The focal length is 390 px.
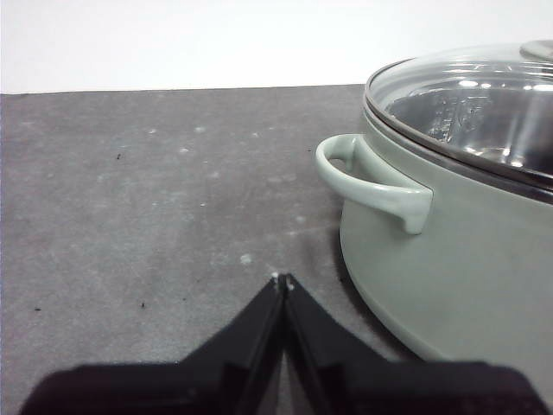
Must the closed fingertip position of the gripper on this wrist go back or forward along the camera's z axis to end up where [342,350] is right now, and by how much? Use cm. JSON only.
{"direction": "back", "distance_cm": 5.0}

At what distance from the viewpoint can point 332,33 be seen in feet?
2.337

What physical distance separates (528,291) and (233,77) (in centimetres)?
66.1

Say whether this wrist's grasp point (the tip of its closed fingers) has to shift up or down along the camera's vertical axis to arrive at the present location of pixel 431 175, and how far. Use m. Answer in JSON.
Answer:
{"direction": "up", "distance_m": 0.042}

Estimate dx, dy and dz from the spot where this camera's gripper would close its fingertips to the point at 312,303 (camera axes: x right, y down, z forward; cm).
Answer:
(0.8, -0.1, -2.7)

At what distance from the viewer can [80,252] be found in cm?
33.3

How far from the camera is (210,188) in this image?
0.426 metres

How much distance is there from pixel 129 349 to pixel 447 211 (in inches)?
8.21

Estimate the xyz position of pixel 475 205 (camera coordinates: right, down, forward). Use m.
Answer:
(0.082, -0.001, 0.168)

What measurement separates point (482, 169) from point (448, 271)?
0.054m

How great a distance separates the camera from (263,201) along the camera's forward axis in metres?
0.404

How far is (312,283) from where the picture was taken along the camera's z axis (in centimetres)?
30.5

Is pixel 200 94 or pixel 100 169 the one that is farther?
pixel 200 94

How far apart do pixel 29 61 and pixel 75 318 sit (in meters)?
0.596

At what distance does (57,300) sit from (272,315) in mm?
250

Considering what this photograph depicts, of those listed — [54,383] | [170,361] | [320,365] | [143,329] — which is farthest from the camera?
[143,329]

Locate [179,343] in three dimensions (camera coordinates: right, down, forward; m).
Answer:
(-0.068, 0.089, 0.257)

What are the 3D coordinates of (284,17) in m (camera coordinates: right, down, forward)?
(0.003, -0.333, 0.688)

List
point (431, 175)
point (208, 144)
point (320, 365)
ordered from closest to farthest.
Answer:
point (320, 365) < point (431, 175) < point (208, 144)

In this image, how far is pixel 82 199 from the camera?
0.403 meters

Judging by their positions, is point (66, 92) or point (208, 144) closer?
point (208, 144)

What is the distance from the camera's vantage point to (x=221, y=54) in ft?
2.322

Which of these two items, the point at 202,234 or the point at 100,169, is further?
the point at 100,169

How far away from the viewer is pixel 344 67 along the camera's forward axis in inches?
29.47

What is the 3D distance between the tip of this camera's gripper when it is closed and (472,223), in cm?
9.4

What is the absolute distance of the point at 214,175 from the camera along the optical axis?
1.479ft

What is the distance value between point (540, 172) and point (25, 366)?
294 mm
